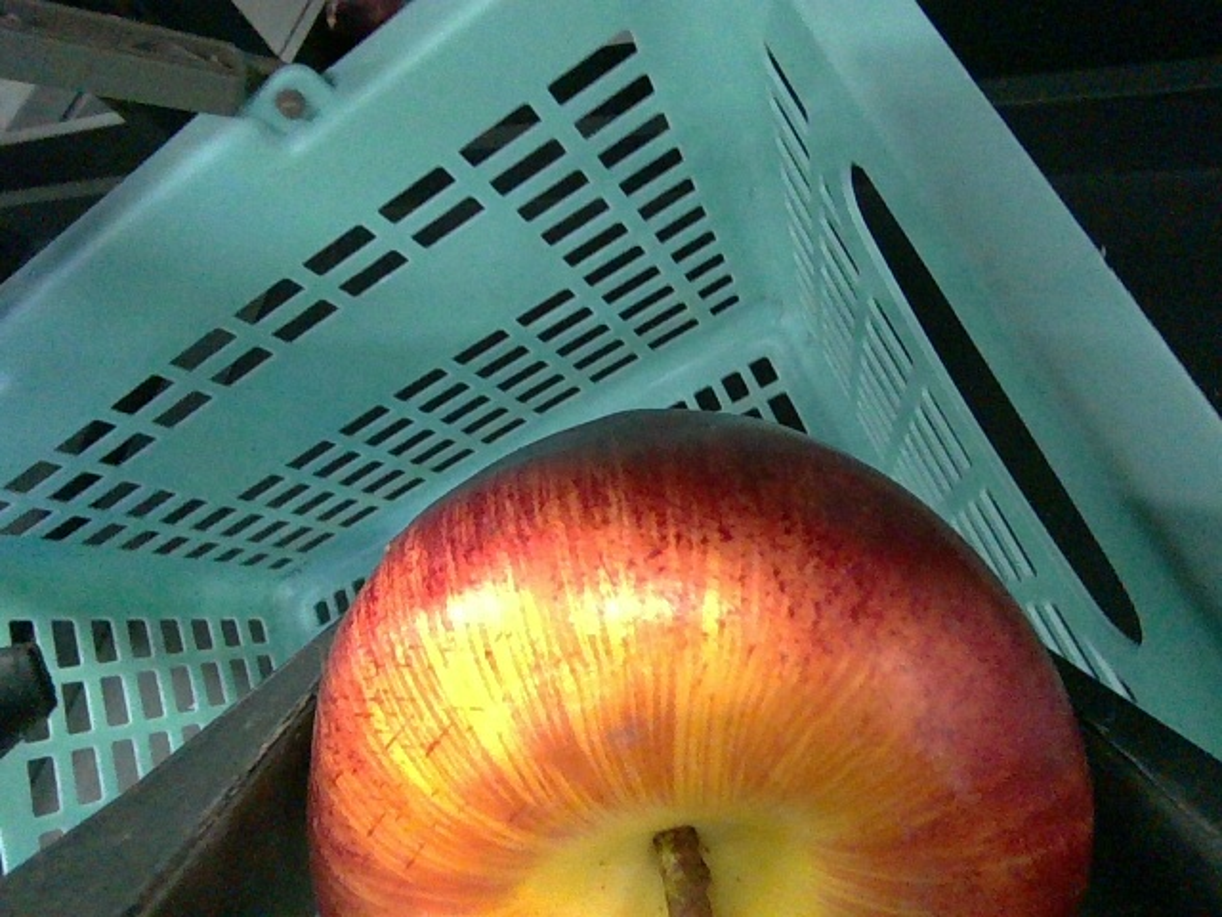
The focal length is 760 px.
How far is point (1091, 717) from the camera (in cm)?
7.6
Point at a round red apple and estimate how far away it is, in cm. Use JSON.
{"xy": [697, 709], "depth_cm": 6.0}
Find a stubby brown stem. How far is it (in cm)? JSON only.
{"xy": [678, 872], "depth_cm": 6.5}
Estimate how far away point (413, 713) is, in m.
0.06
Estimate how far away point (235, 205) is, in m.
0.20
